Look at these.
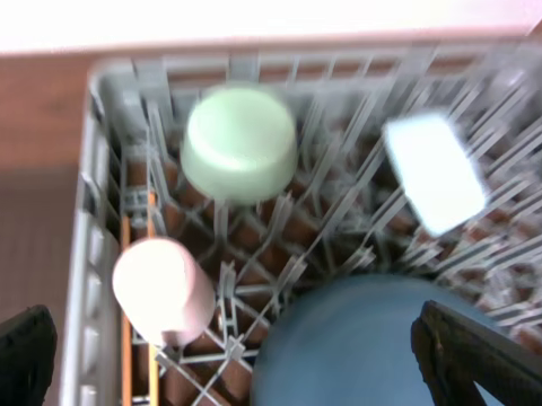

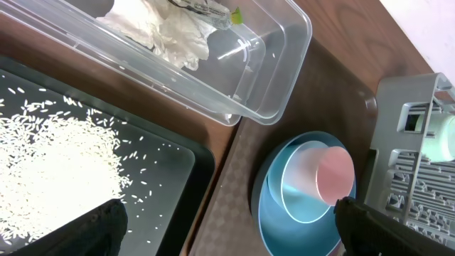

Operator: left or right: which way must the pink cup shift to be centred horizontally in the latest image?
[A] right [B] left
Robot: [B]
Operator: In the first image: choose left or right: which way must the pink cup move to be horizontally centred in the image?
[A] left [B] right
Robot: [B]
